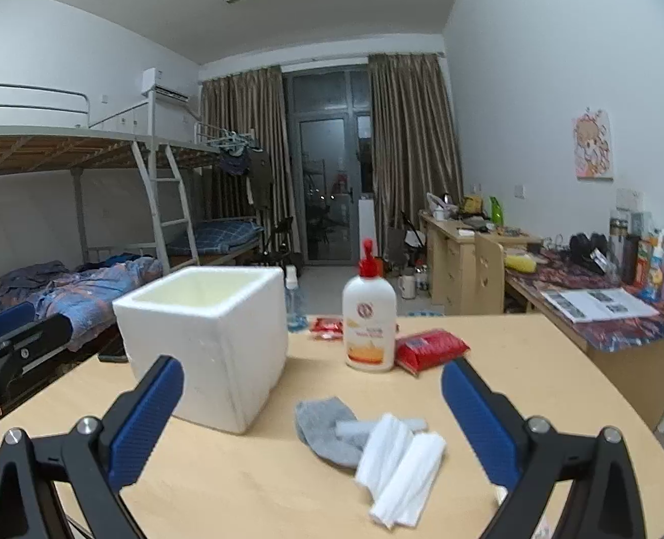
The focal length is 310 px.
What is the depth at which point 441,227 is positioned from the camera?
2.141 m

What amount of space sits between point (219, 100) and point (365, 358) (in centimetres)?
431.7

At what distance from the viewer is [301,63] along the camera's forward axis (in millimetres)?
3449

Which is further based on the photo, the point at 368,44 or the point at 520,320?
the point at 368,44

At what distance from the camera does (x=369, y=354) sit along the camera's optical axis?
44.8cm

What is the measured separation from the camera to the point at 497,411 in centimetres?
7.4

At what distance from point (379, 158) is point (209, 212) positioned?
236.7cm

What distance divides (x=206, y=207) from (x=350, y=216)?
1976mm

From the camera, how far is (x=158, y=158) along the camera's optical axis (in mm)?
2270

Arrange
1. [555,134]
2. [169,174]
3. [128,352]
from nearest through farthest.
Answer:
[128,352] → [555,134] → [169,174]

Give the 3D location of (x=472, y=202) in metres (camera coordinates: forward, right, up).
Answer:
(2.702, 1.342, 0.635)

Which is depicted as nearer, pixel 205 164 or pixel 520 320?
pixel 520 320

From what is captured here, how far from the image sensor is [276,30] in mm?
2946

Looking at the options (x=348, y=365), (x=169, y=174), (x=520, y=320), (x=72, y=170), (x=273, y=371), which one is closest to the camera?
(x=273, y=371)

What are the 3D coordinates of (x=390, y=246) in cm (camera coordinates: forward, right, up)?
(334.9, 63.6, 25.3)

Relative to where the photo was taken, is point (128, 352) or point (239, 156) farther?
point (239, 156)

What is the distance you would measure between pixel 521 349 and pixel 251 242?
11.092 feet

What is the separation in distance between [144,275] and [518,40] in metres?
2.806

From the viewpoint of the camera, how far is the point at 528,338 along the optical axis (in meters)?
0.503

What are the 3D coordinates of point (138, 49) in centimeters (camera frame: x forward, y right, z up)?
(235.0, -214.8, 252.0)

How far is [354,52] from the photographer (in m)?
3.280

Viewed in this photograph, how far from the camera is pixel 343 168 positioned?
382.8 centimetres

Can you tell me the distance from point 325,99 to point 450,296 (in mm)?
3049
